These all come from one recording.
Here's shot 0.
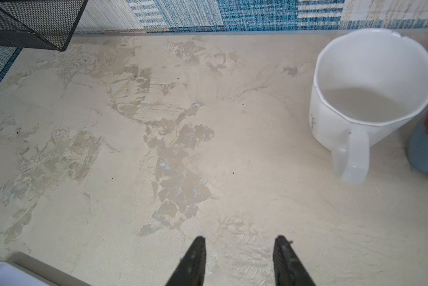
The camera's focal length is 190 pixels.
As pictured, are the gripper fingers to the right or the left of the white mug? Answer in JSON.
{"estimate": "left"}
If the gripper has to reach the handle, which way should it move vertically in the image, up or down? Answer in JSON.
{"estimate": "up"}
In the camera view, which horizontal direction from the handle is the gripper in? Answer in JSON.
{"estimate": "left"}
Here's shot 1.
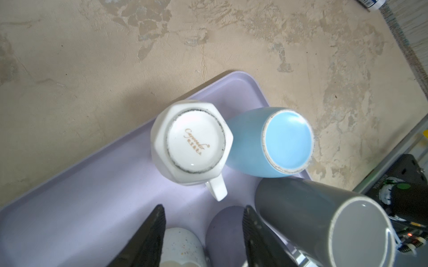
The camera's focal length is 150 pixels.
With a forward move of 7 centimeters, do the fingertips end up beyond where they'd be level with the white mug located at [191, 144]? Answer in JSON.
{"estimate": true}
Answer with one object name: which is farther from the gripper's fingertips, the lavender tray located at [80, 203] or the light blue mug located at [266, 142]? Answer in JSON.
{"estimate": "lavender tray"}
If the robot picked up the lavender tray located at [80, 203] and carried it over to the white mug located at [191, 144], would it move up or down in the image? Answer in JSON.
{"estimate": "up"}
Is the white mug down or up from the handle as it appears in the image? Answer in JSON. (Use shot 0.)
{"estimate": "up"}
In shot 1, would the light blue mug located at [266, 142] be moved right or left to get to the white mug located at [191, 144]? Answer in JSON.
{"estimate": "left"}
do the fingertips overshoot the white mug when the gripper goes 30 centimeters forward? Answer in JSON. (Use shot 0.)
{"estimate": true}
